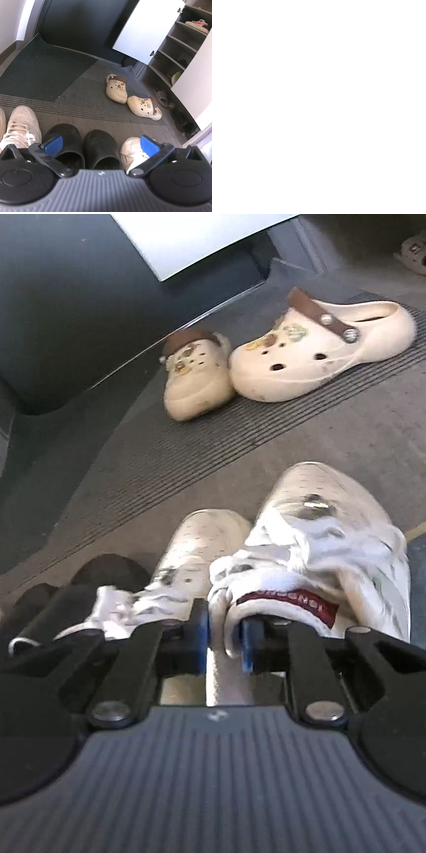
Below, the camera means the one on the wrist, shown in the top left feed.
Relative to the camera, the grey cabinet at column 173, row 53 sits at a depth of 99.8 centimetres.
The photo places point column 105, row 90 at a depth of 66.7 centimetres.
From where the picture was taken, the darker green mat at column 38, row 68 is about 54.0 centimetres away.
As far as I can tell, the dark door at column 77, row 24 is 80.2 centimetres from the camera.
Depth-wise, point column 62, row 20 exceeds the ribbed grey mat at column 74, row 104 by 25.8 centimetres.
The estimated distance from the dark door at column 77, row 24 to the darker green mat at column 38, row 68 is 54.5 centimetres.
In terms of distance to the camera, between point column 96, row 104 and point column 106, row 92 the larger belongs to point column 106, row 92.
